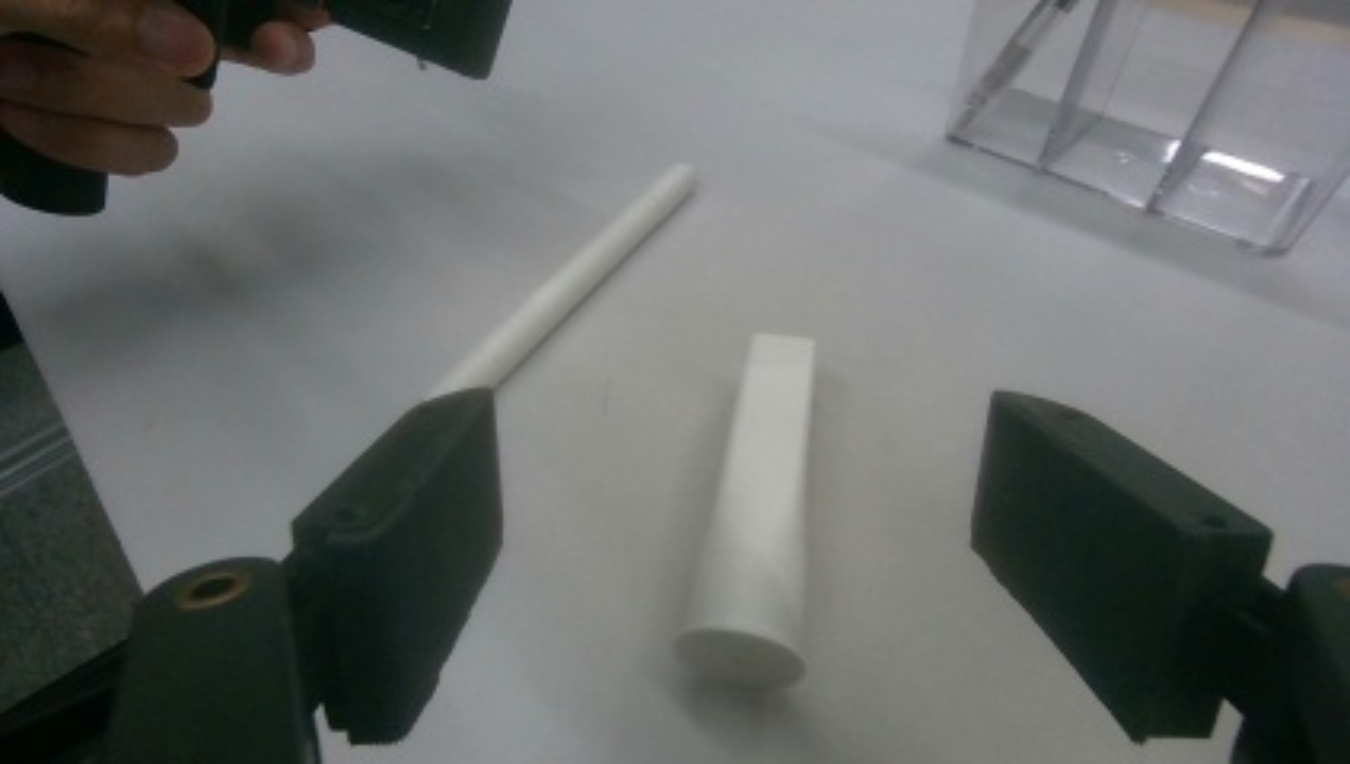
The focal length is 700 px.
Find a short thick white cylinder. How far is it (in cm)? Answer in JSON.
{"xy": [737, 644], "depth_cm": 13.4}
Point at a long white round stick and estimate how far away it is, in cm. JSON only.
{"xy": [514, 342], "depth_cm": 21.0}
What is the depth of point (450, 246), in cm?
25.7
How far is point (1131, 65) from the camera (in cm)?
22.7
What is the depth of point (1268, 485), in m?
0.175
